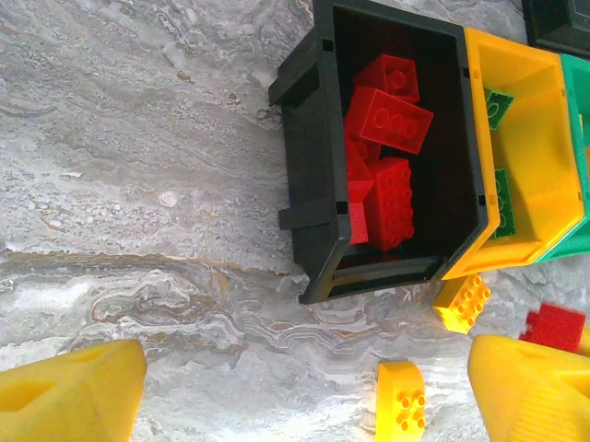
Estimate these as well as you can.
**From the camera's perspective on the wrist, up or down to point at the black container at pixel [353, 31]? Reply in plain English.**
Go up to aim at the black container at pixel [353, 31].

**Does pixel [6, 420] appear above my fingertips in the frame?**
No.

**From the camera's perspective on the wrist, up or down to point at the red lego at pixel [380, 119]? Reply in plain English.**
Go up to aim at the red lego at pixel [380, 119].

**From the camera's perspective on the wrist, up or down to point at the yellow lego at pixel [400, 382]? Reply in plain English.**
Go down to aim at the yellow lego at pixel [400, 382].

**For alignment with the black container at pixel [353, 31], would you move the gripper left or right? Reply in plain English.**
Right, as far as I can tell.

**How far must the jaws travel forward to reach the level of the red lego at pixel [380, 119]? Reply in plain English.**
About 0.180 metres along the axis.

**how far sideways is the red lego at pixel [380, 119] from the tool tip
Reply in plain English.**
Roughly 0.051 metres right for the red lego at pixel [380, 119].

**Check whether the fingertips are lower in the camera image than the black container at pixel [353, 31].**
Yes.

